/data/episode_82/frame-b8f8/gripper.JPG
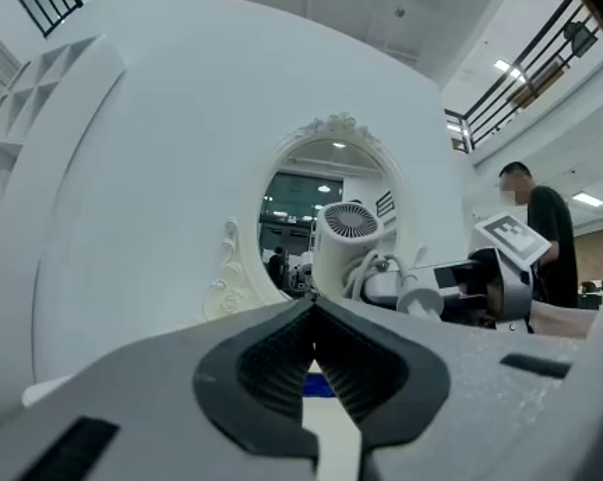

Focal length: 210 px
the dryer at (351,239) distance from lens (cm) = 20
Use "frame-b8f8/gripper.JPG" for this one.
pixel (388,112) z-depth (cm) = 73
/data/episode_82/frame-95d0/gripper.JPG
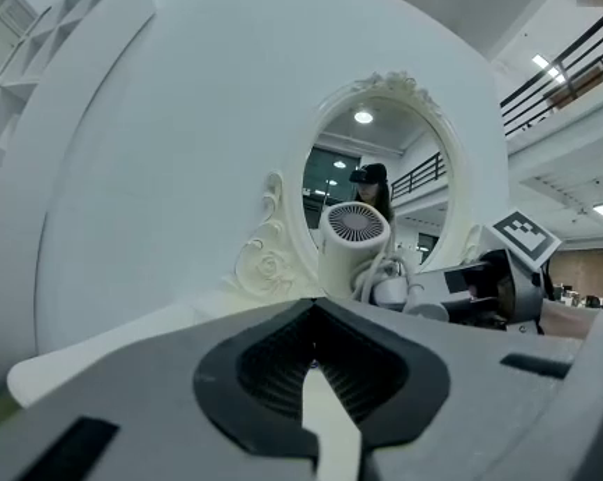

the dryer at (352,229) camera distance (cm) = 20
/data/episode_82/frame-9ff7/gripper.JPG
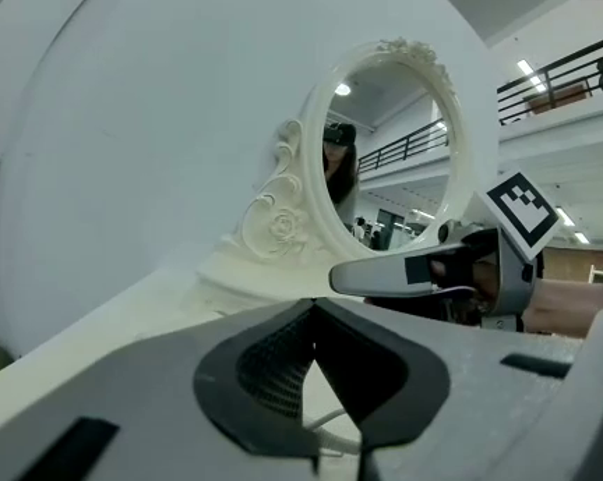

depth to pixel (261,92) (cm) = 41
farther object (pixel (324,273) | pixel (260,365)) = pixel (324,273)
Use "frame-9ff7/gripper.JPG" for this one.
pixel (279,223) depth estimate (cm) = 43
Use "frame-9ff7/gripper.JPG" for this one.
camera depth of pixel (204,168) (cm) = 42
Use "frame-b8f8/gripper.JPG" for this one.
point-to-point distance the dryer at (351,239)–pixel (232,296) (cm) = 47
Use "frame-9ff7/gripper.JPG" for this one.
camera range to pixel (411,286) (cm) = 13
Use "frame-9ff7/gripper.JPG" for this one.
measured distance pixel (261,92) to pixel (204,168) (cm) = 22
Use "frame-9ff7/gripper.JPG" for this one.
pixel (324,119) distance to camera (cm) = 43
